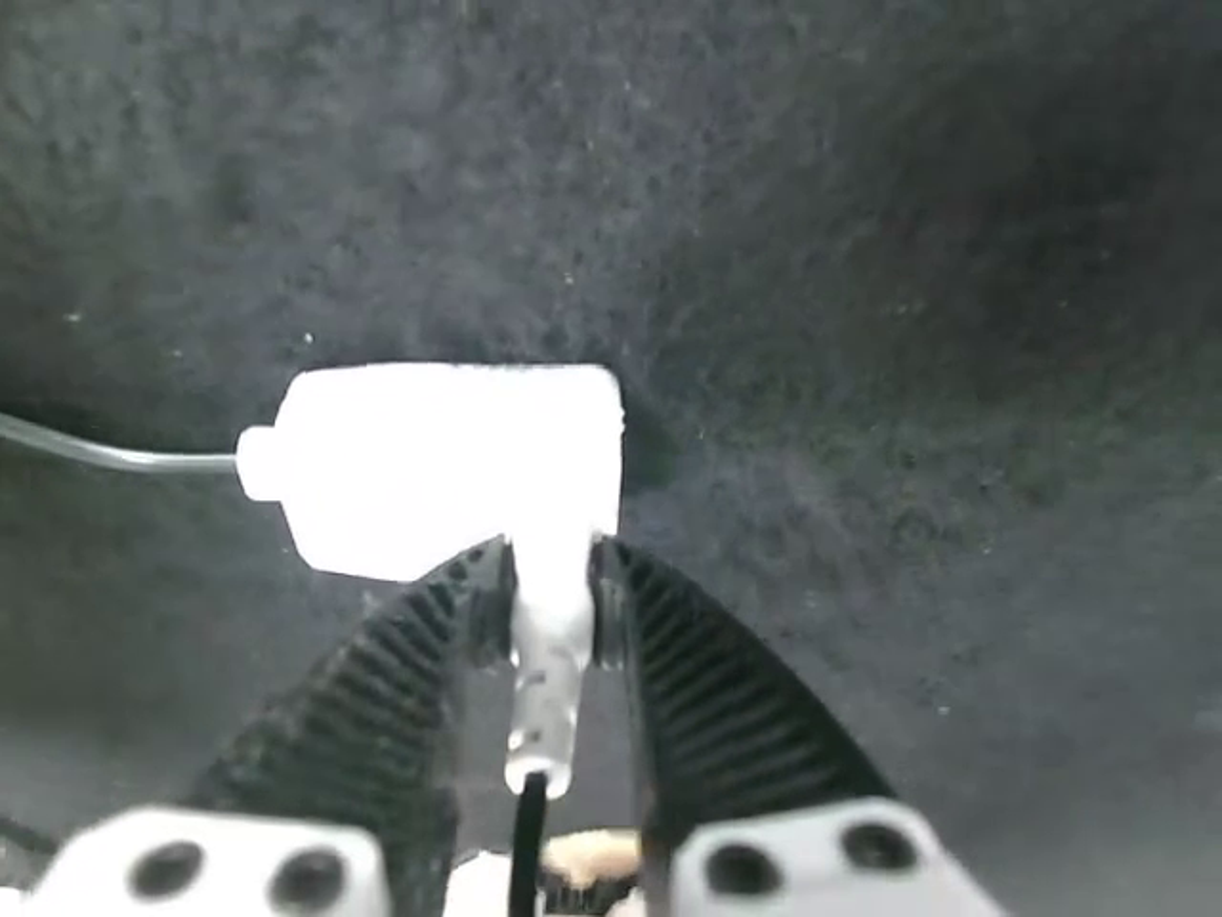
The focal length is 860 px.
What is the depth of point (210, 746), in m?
0.21
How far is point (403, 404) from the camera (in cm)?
12.3
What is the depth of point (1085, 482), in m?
0.14
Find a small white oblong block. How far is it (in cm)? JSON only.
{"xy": [396, 467], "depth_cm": 12.4}
